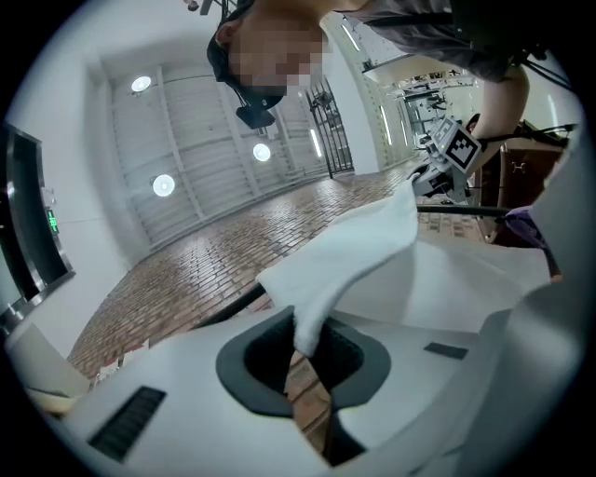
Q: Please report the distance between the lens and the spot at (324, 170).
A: 5.792 meters
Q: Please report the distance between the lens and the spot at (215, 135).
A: 3.348 meters
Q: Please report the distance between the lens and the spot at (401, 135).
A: 4.528 meters
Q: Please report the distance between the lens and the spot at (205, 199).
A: 3.526 meters
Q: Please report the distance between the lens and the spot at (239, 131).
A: 3.767 meters
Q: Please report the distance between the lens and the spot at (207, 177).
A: 3.461 meters
